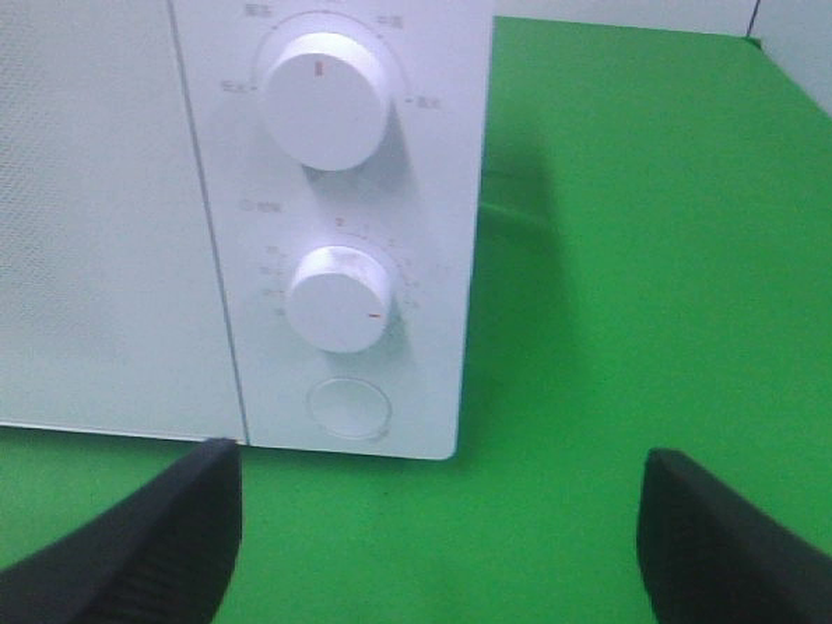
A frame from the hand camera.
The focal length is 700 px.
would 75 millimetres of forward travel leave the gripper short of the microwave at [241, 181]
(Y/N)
Y
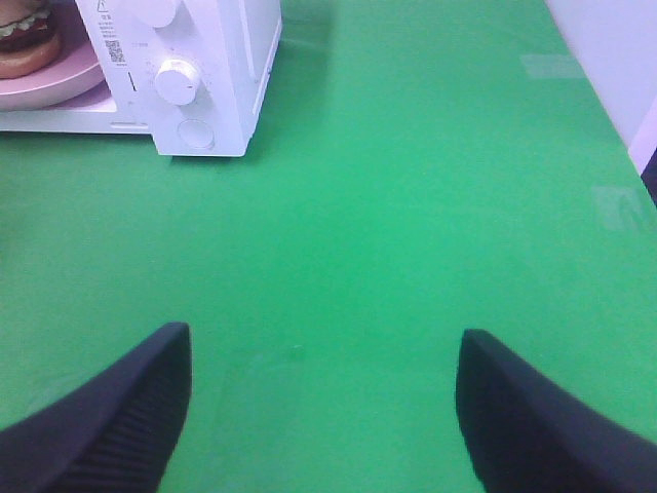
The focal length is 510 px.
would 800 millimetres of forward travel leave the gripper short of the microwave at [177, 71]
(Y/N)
N
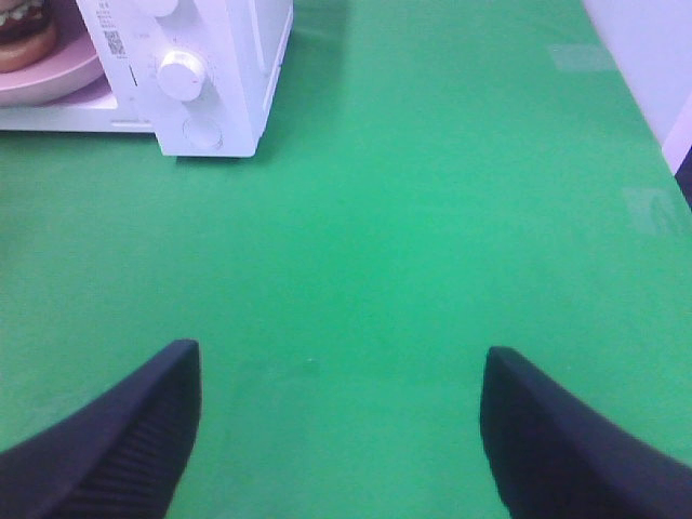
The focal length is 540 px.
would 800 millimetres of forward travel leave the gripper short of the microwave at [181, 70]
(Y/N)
N
